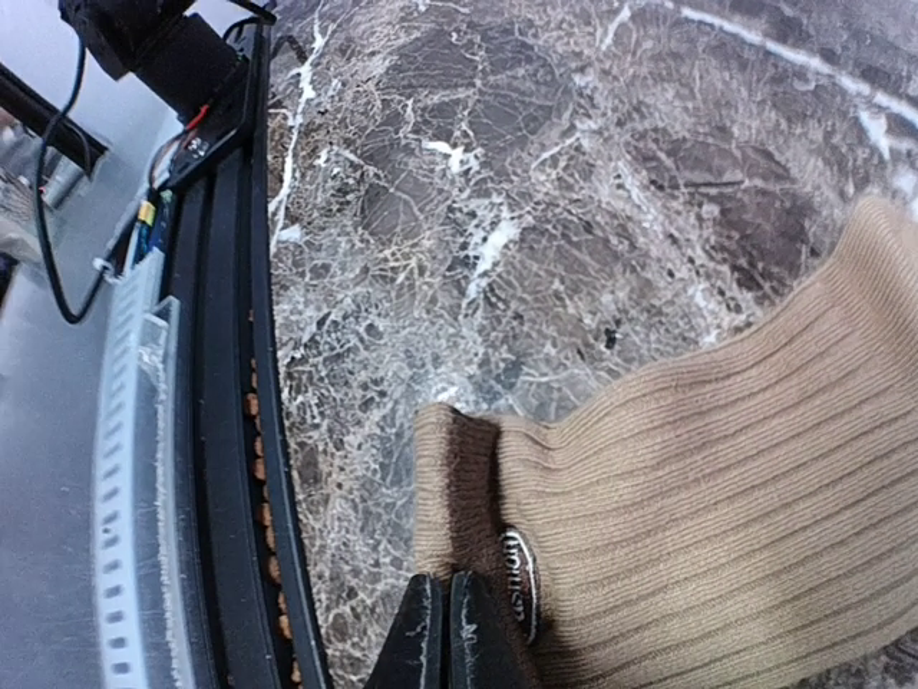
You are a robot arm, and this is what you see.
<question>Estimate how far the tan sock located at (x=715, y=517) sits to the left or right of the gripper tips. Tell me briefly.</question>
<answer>From here, 5.1 cm right.</answer>
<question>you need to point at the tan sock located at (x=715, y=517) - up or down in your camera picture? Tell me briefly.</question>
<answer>Direction: up.</answer>
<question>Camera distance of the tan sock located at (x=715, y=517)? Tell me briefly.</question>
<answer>Around 8.0 cm.</answer>
